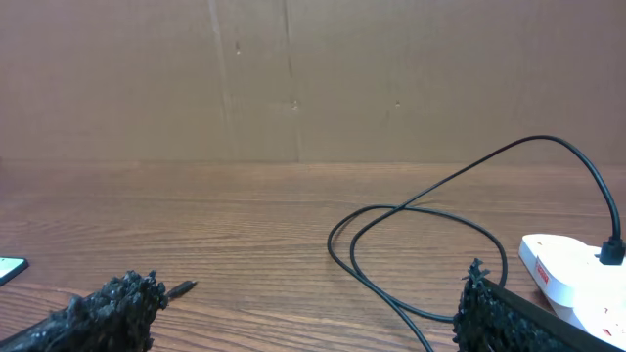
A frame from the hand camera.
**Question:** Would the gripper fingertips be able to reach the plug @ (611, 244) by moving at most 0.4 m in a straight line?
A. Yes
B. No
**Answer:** A. Yes

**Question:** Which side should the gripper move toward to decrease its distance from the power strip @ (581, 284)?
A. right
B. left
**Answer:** A. right

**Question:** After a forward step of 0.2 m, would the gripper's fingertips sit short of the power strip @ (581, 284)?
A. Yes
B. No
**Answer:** B. No

